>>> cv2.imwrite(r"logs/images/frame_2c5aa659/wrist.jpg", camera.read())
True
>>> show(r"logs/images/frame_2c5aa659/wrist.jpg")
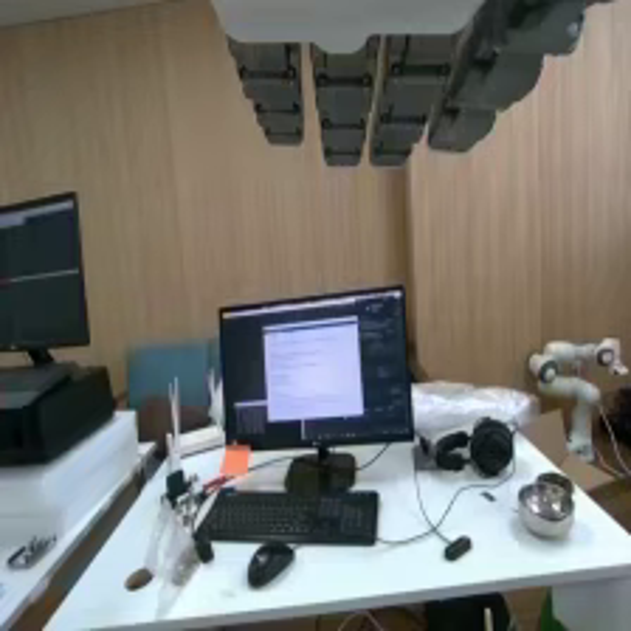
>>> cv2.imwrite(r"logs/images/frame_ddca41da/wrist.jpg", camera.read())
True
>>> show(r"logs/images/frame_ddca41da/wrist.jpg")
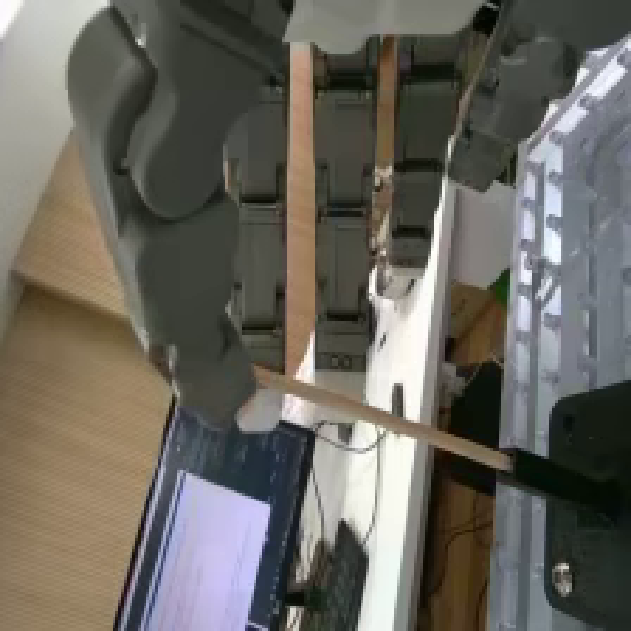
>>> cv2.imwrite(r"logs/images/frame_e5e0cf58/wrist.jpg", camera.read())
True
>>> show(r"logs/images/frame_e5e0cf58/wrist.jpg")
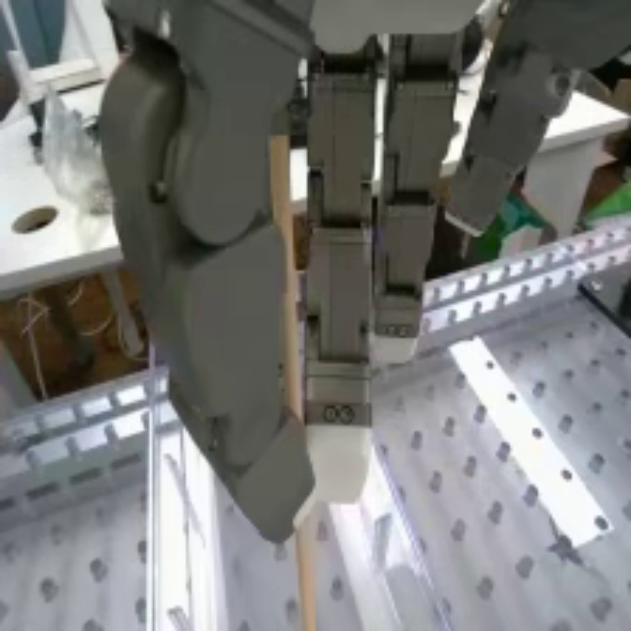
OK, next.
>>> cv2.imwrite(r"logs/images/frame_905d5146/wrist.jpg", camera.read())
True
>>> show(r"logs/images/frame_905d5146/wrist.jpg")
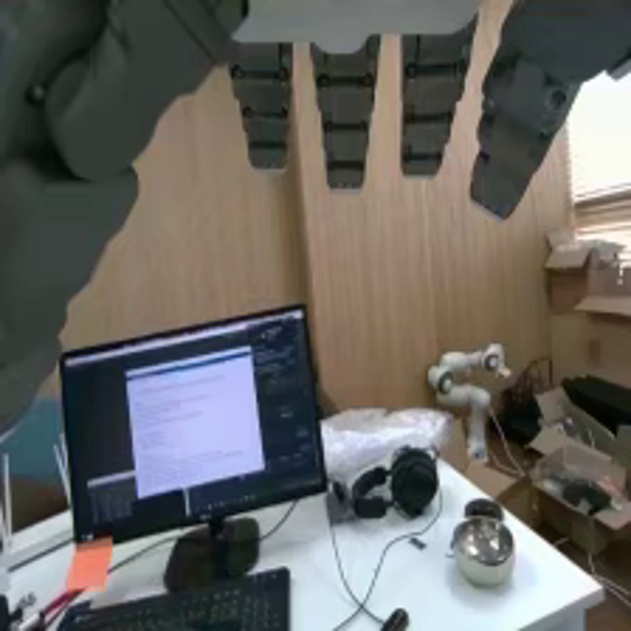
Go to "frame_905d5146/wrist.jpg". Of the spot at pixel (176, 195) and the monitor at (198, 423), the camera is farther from the spot at pixel (176, 195).
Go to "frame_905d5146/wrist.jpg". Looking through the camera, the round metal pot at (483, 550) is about seven hundred ten millimetres away.
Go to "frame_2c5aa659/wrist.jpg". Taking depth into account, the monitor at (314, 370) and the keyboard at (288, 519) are three hundred ten millimetres apart.
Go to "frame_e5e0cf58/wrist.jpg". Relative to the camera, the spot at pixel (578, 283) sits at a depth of three hundred forty-four millimetres.
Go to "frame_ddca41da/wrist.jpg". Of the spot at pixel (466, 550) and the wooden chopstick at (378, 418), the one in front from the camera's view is the wooden chopstick at (378, 418).
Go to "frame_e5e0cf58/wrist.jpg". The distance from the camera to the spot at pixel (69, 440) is two hundred seventy millimetres.
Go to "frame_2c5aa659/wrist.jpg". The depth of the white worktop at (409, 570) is seven hundred eighty-four millimetres.
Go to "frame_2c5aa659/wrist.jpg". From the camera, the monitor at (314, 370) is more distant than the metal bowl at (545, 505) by two hundred sixty-six millimetres.
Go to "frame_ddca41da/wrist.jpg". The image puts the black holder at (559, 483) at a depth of one hundred fifty-three millimetres.
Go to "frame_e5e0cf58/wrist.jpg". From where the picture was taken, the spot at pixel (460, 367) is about two hundred ninety-nine millimetres away.
